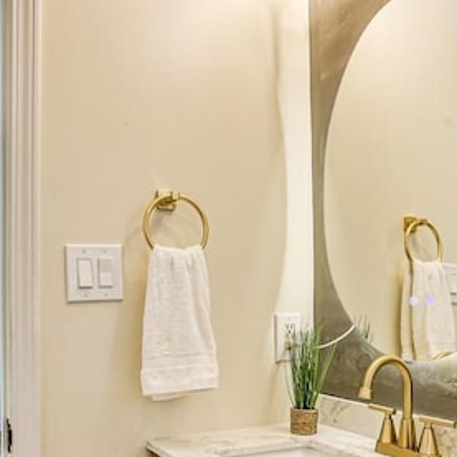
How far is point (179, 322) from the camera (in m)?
1.273
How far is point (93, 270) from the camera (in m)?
1.241
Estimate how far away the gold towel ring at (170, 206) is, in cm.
131.4
